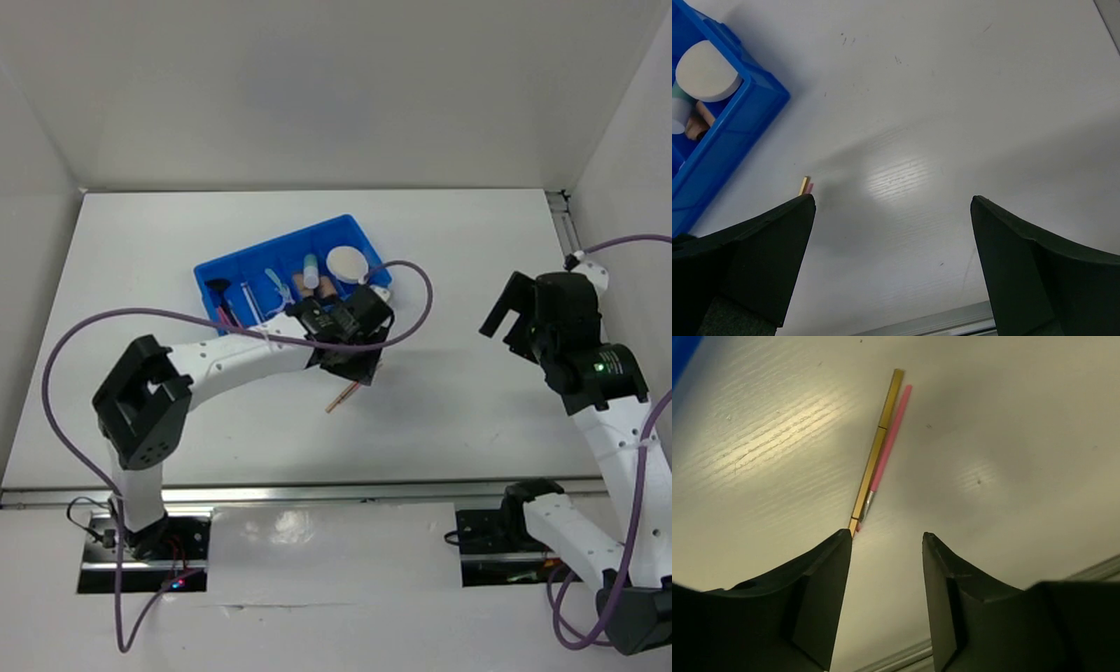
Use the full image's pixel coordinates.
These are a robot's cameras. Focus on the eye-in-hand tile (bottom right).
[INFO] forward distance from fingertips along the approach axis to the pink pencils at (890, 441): 8 centimeters
